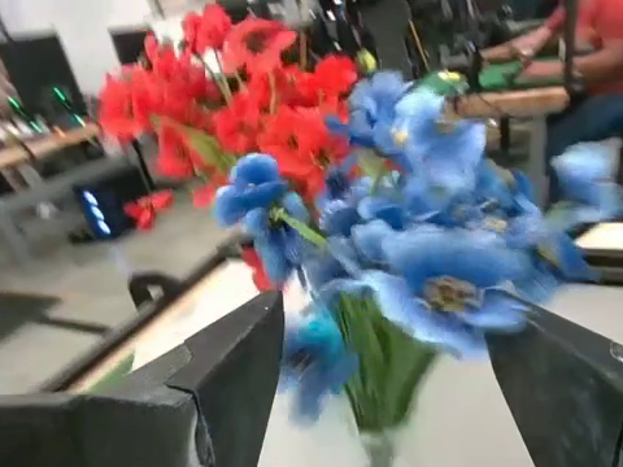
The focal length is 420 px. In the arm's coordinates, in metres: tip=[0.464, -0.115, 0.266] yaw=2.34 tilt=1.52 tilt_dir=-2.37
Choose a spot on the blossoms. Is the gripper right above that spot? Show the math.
Blossoms: pixel (430, 247)
Where the gripper would land: (383, 310)
Offset right in the image ≈ 0.014 m
Offset up in the image ≈ 0.003 m
Image right, in the arm's axes = (cos(yaw), sin(yaw)) = (cos(2.34), sin(2.34)) = (-0.696, 0.718)
Image up, in the arm's axes = (-sin(yaw), cos(yaw)) = (-0.718, -0.696)
Move = offset right · image right + offset up · image up = 0.014 · (-0.696, 0.718) + 0.003 · (-0.718, -0.696) = (-0.012, 0.008) m
New position = tip + move = (0.464, -0.115) + (-0.012, 0.008) = (0.452, -0.107) m
Distance to move = √((-0.012)² + 0.008²) = 0.014 m
Lined up (within 0.02 m)? 0.014 < 0.02, so yes
